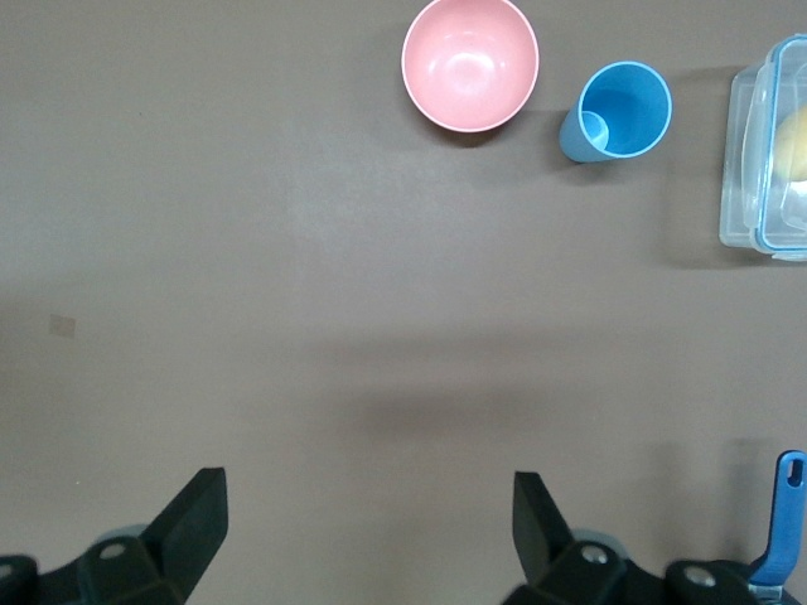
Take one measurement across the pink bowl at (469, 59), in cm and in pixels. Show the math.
Real span ≈ 13.4 cm
Edge pixels: (402, 66), (537, 66)
Span in pixels = 537 − 402 = 135 px
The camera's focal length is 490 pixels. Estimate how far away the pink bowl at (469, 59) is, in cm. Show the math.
Depth = focal length × real span / span in pixels = 490 × 13.4 / 135 = 48.6 cm
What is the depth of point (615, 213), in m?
0.55
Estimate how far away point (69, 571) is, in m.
0.10
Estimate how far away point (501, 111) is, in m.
0.50
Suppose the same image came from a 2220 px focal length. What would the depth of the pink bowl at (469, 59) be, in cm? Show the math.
Depth = focal length × real span / span in pixels = 2220 × 13.4 / 135 = 220.4 cm
